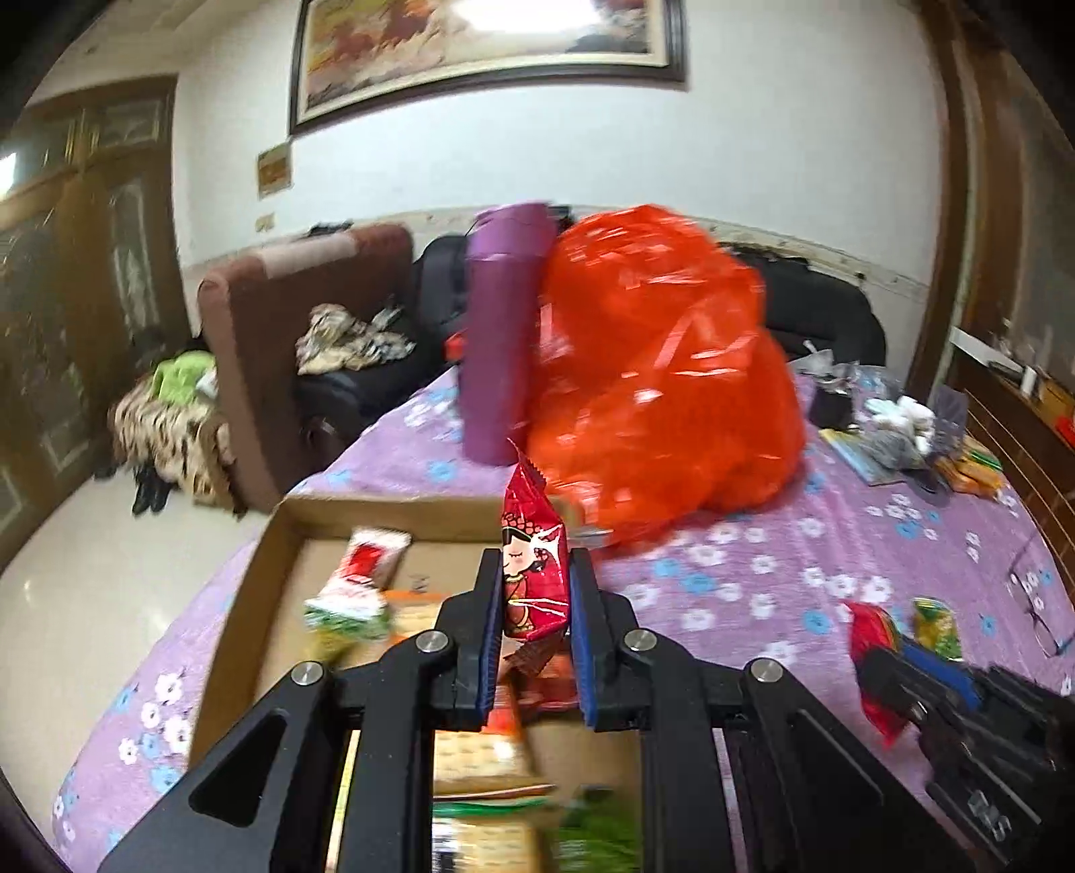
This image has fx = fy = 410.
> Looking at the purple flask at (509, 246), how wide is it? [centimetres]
5.7 cm
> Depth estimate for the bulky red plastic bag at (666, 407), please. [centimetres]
25.8 cm
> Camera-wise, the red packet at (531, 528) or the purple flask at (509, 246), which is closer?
the red packet
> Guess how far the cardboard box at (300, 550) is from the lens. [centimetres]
25.9 cm
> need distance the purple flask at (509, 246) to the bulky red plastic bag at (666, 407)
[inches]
6.5 in
